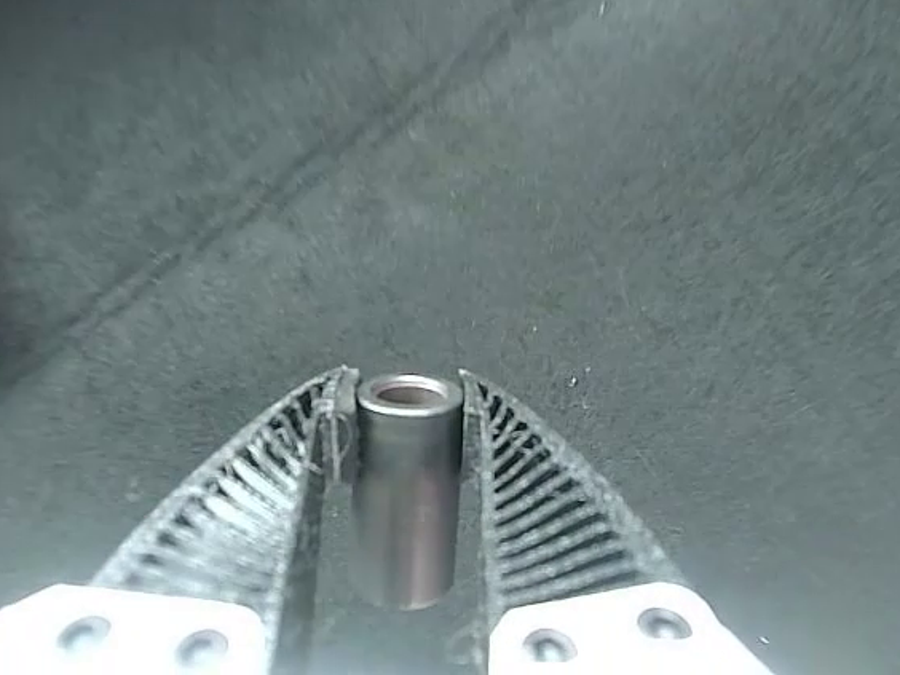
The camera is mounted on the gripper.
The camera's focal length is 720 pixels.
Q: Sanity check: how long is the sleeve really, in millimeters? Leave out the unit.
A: 40
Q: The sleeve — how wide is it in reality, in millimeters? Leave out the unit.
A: 18
